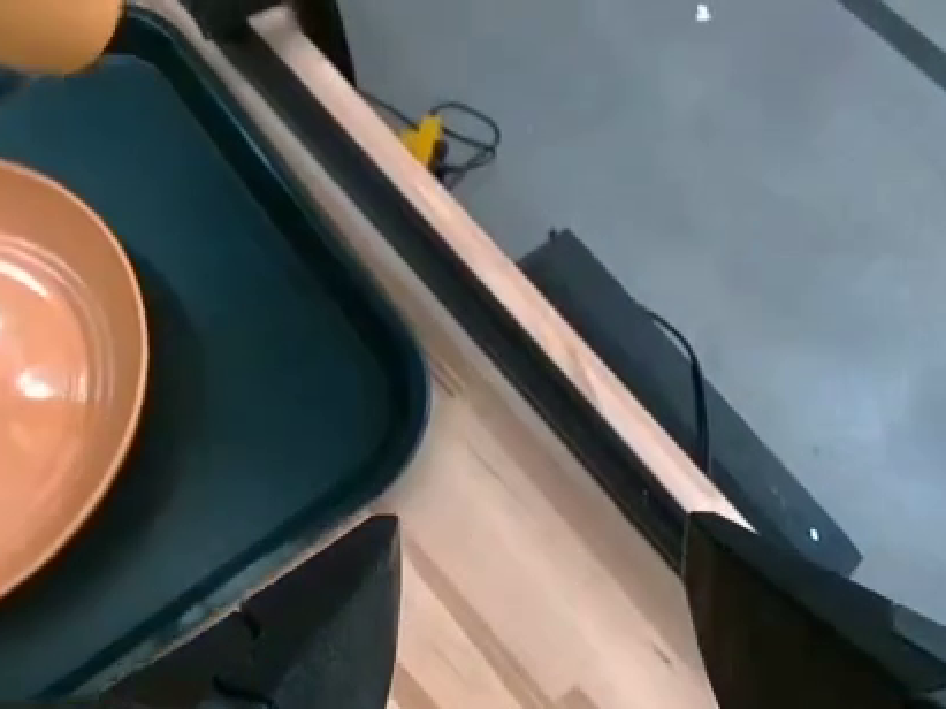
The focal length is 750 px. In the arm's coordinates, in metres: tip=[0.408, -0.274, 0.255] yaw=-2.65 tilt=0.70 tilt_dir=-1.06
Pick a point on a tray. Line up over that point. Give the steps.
Tray: pixel (286, 399)
Where the gripper would land: (507, 639)
Gap right in the image ~ -0.112 m
Gap up in the image ~ 0.117 m
Image right, in the arm's axes = (cos(yaw), sin(yaw)) = (cos(-2.65), sin(-2.65)) = (-0.882, -0.472)
Image up, in the arm's axes = (-sin(yaw), cos(yaw)) = (0.472, -0.882)
Move = gap right * image right + gap up * image up = -0.112 * (-0.882, -0.472) + 0.117 * (0.472, -0.882) = (0.154, -0.050) m
Target = tip + move = (0.408, -0.274) + (0.154, -0.050) = (0.562, -0.324) m
Length of the move = sqrt(0.154**2 + (-0.050)**2) = 0.162 m
Lined up before the move (within 0.02 m)? 0.162 >= 0.02, so no
